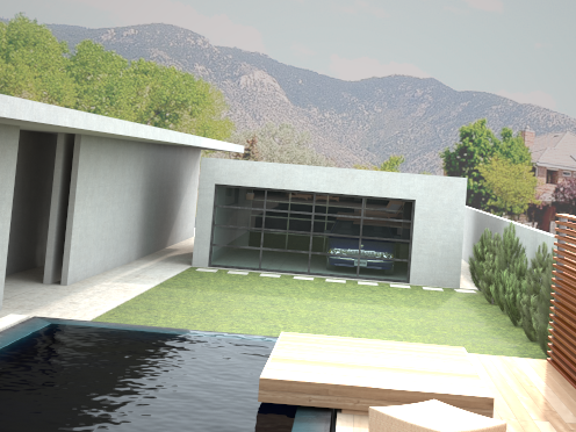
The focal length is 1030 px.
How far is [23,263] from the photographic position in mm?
22561

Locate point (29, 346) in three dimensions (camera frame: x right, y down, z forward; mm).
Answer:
(-2660, 1327, 10948)

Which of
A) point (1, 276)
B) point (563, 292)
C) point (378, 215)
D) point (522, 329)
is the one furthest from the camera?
point (378, 215)

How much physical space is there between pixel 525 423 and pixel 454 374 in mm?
900

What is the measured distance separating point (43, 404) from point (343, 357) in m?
3.01

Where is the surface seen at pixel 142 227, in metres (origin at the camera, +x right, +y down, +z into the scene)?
(-3.81, 0.26, 27.31)

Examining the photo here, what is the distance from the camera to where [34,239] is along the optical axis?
75.8 ft

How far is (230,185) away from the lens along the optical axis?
2648 centimetres

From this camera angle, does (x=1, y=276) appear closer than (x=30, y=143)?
Yes

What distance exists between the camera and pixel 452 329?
18.7 meters

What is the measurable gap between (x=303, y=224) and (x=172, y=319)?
9.49 meters

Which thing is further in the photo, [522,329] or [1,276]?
[522,329]

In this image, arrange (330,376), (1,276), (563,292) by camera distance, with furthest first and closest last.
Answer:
(1,276)
(563,292)
(330,376)

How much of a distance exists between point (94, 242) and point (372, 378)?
46.0ft

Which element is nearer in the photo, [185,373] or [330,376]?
[330,376]

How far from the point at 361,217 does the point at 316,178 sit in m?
1.53

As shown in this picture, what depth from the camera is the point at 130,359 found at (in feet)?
35.0

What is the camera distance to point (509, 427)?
890cm

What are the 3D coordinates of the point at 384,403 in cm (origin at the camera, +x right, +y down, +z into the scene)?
(83, 158, 895)

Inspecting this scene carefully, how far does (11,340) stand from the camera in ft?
36.7

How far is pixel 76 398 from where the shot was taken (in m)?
8.86

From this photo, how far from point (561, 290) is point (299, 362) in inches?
144

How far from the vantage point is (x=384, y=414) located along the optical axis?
785 centimetres
